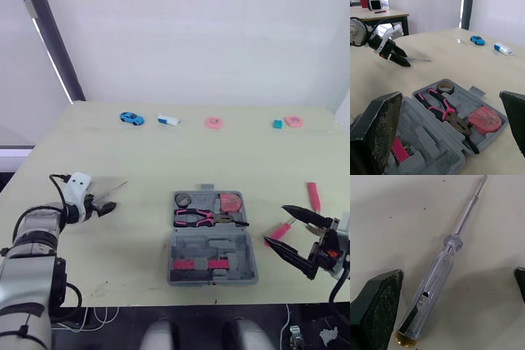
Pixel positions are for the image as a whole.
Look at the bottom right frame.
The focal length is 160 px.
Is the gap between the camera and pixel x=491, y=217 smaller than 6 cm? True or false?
False

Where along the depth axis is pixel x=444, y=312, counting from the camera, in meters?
0.102 m

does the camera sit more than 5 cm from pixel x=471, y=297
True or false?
True

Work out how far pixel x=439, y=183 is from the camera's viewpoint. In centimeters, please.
12.9 cm

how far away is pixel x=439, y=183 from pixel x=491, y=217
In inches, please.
2.0 in

